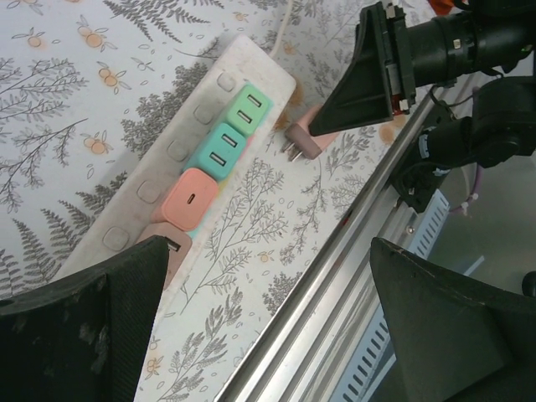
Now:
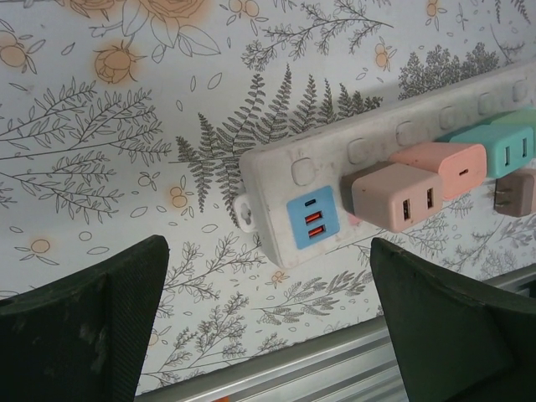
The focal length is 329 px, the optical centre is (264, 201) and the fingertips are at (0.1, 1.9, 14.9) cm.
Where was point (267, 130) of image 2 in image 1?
[39, 277]
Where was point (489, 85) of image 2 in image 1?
[195, 99]
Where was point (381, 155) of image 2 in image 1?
[141, 223]
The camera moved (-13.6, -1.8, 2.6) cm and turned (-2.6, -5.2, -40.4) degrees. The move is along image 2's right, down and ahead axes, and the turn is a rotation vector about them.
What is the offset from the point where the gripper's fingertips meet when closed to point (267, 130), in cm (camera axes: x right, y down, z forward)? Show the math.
Match in image 1: (39, 277)
Lens distortion: small
Without the rotation = (39, 277) rotated by (2.6, 5.2, 40.4) degrees = (87, 114)
Disparity in x = 87 - 267 = -180 px
Pixels from centre = 87 - 264 = -177 px
Depth = (focal length · move right - pixels from centre · move ahead) / disparity = (329 · (-13.6) - (-177) · 2.6) / (-180) = (-4474.4 - (-460.2)) / (-180) = -4014.2 / (-180) = 22.3 cm
Right of the camera = (x - centre x) · depth / focal length = (267 - 264) · 22.3 / 329 = 0.2 cm
Down from the camera = (y - centre y) · depth / focal length = (130 - 201) · 22.3 / 329 = -4.8 cm
Offset = (right, down, depth) - fingertips = (0.2, -4.8, 22.3) - (0.1, 1.9, 14.9) = (0.1, -6.7, 7.4) cm
Would the fingertips close on that exact spot? no
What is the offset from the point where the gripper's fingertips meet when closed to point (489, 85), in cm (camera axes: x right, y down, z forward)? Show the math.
Match in image 1: (195, 99)
Lens distortion: small
Without the rotation = (195, 99) rotated by (2.6, 5.2, 40.4) degrees = (311, 73)
Disparity in x = 311 - 489 = -178 px
Pixels from centre = 311 - 264 = 47 px
Depth = (focal length · move right - pixels from centre · move ahead) / disparity = (329 · (-13.6) - 47 · 2.6) / (-178) = (-4474.4 - 122.2) / (-178) = -4596.6 / (-178) = 25.8 cm
Right of the camera ≈ 17.9 cm
Down from the camera ≈ -9.3 cm
Offset = (right, down, depth) - fingertips = (17.9, -9.3, 25.8) - (0.1, 1.9, 14.9) = (17.8, -11.2, 10.9) cm
Would the fingertips close on that exact spot? no
